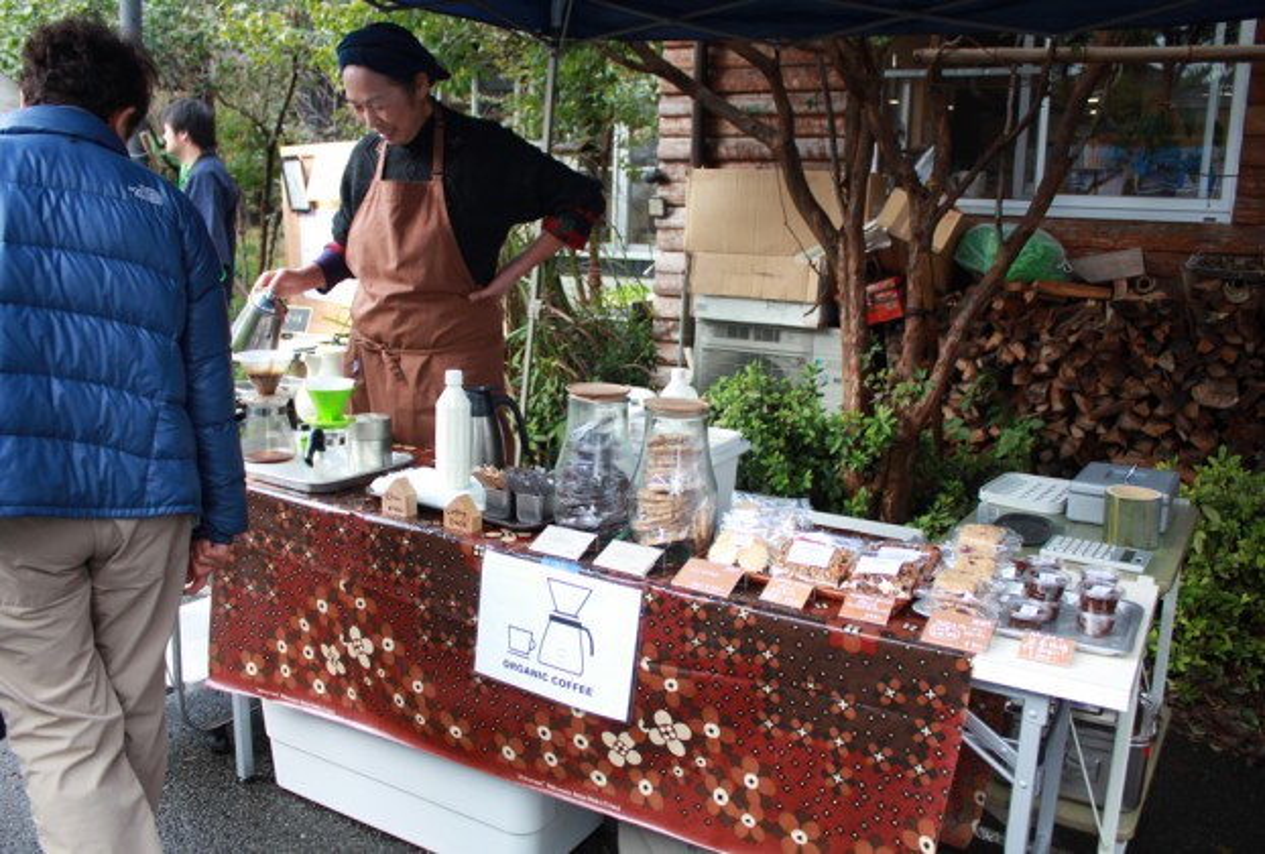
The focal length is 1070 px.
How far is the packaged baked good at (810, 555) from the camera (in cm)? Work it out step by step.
Endpoints: (779, 548), (852, 566)
Actual size ≈ 15.2 cm
Apparent size = √((852 − 779)² + (566 − 548)²) = 75 px
Distance from the camera = focal length × actual size / apparent size = 1070 × 15.2 / 75 = 216.9 cm
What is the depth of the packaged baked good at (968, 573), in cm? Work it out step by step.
Endpoints: (934, 575), (993, 575)
Actual size ≈ 11.4 cm
Apparent size = 993 − 934 = 59 px
Distance from the camera = focal length × actual size / apparent size = 1070 × 11.4 / 59 = 206.7 cm
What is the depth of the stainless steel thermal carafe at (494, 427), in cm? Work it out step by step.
Endpoints: (496, 389), (496, 468)
Actual size ≈ 19.8 cm
Apparent size = 468 − 389 = 79 px
Distance from the camera = focal length × actual size / apparent size = 1070 × 19.8 / 79 = 268.2 cm
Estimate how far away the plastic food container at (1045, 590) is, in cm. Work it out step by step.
Endpoints: (1052, 569), (1052, 612)
Actual size ≈ 8.3 cm
Apparent size = 612 − 569 = 43 px
Distance from the camera = focal length × actual size / apparent size = 1070 × 8.3 / 43 = 206.5 cm
